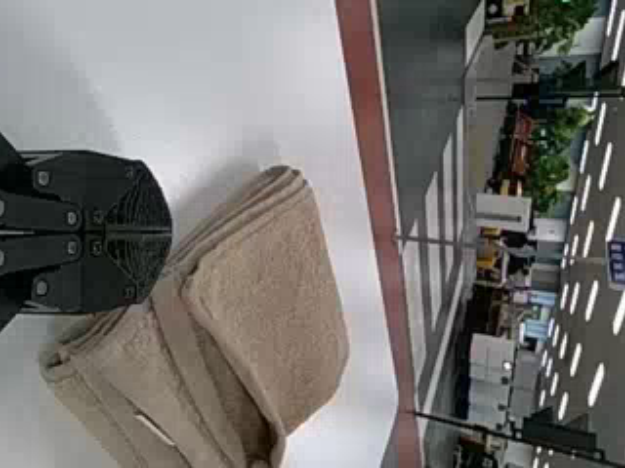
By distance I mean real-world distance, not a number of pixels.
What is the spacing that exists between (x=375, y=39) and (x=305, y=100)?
8.890 feet

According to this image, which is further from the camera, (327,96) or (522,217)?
(522,217)

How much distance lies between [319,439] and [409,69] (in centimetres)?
355.5

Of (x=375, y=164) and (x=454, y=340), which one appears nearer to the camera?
(x=375, y=164)

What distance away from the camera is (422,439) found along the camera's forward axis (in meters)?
6.035

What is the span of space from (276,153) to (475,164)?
8131mm

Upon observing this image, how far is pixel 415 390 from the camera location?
5080 mm

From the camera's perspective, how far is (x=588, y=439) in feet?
13.972

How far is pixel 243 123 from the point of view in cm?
31.9

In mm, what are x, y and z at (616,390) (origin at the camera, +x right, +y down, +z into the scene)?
(4608, 2386, 6355)

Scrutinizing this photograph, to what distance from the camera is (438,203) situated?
5.274 meters

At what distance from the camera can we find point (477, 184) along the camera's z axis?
8304 millimetres

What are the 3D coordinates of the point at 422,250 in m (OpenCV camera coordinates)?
(1.236, 0.184, 4.738)

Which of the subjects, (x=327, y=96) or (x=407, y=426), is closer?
(x=327, y=96)

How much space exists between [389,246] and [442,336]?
361.7 centimetres

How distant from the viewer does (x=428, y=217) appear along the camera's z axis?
483.8cm

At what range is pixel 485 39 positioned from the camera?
7477mm
